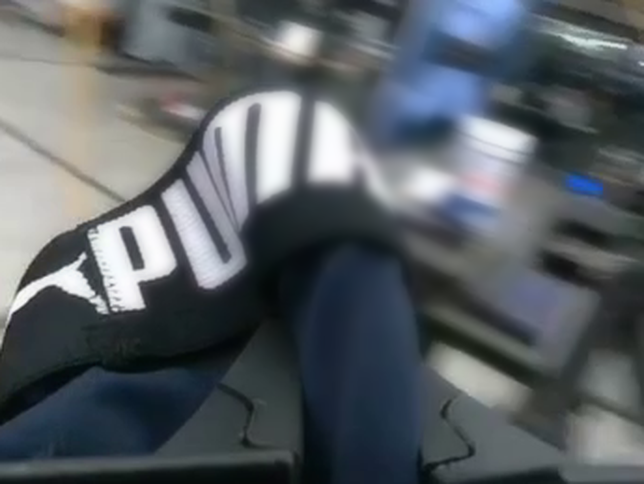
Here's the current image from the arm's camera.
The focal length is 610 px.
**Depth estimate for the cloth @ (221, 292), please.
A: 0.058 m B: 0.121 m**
B

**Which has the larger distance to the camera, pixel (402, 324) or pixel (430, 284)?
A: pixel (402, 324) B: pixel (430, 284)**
B

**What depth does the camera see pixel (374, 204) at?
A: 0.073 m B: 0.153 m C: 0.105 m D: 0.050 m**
C

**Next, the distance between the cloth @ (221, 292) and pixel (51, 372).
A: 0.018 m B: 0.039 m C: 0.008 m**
B

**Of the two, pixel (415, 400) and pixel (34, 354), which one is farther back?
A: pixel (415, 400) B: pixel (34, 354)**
B

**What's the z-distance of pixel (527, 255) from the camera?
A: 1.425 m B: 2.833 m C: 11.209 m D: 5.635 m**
A

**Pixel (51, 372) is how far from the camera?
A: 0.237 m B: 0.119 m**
B

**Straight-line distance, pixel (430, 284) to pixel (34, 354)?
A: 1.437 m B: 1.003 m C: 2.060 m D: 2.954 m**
B

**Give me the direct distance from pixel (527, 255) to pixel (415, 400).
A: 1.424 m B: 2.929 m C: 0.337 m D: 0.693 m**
A

